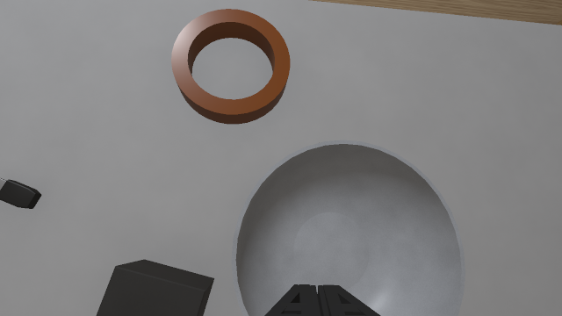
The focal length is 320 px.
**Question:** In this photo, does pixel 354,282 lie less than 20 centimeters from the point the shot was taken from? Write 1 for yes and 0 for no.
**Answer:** 0

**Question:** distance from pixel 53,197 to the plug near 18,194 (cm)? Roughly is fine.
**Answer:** ~2 centimeters.

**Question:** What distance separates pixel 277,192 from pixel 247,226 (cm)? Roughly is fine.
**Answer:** ~4 centimeters.

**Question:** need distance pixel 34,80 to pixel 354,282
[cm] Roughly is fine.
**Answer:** ~33 centimeters.

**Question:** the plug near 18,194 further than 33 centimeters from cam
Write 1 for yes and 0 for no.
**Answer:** 0

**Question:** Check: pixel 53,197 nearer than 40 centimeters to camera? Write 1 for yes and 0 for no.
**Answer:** 1

